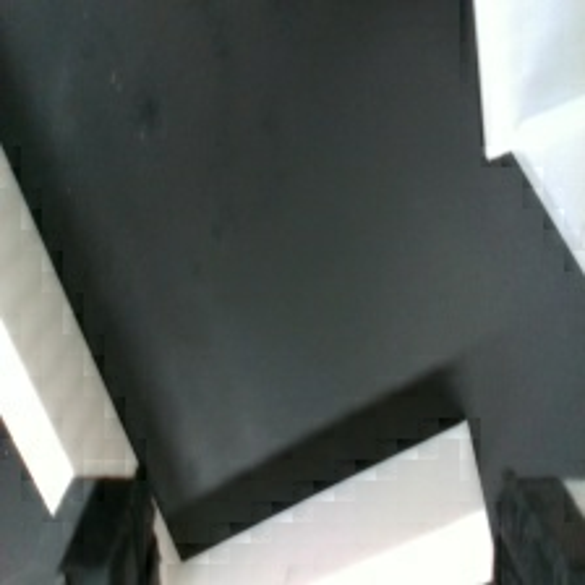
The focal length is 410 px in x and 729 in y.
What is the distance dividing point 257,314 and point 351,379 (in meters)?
0.04

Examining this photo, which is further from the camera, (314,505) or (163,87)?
(314,505)

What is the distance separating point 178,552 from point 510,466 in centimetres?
16.4

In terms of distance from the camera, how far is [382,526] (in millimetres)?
170

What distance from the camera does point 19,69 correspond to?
0.534 ft

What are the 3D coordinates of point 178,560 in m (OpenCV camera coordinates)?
(-0.062, 0.081, 0.219)

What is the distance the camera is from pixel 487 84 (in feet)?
0.45

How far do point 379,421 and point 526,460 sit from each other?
63 millimetres

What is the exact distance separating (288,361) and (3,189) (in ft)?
0.41

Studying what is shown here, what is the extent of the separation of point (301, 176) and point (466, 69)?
0.202ft

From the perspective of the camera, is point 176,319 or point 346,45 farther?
point 176,319

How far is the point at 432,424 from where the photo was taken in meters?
0.18

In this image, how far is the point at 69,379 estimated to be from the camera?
18.2cm

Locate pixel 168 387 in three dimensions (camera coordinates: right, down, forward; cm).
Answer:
(-6.0, 2.6, 19.4)

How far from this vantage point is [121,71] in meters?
0.16

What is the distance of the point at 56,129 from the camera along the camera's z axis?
167mm

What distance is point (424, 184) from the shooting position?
154 mm

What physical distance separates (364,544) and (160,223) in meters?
0.11

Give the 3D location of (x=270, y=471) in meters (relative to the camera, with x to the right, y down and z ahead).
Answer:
(-0.013, 0.050, 0.199)

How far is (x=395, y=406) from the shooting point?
0.18m

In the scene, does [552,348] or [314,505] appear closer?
[552,348]
